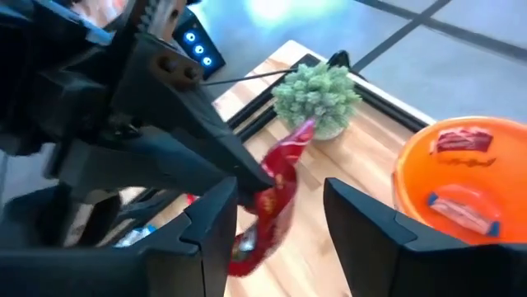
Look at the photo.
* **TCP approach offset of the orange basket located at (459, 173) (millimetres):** 255
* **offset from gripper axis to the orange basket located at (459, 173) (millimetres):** 280 to the right, 118 down
